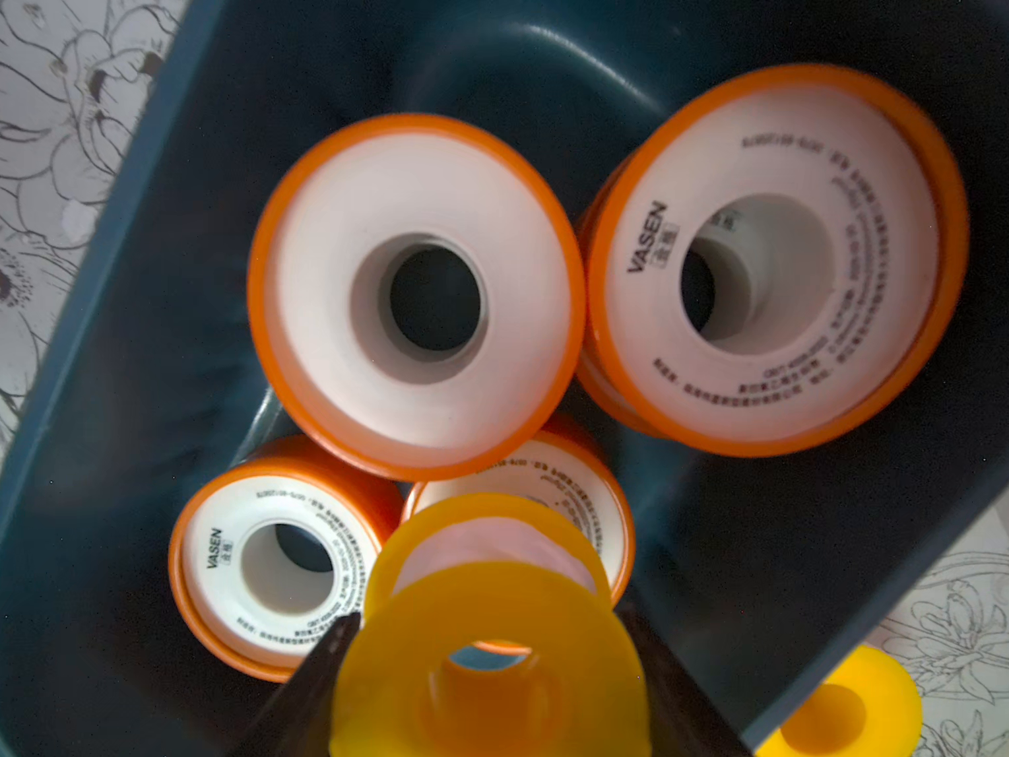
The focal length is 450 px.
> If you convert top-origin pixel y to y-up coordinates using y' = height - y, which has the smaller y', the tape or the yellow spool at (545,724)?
the yellow spool
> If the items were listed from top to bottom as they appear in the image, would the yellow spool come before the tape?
no
